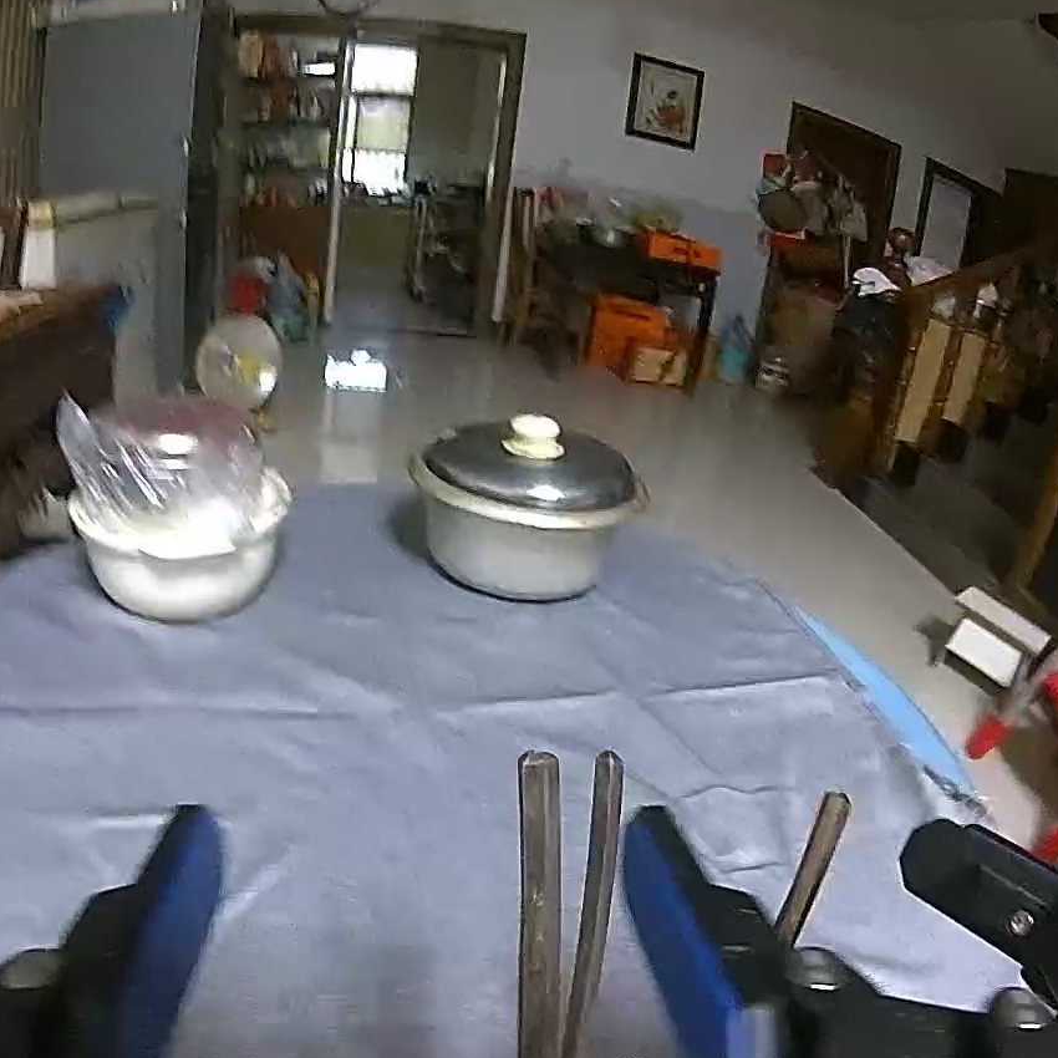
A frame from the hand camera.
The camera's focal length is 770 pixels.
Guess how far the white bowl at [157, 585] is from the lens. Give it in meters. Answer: 0.569
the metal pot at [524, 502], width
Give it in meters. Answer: 0.202
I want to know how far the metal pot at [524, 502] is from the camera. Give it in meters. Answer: 0.626
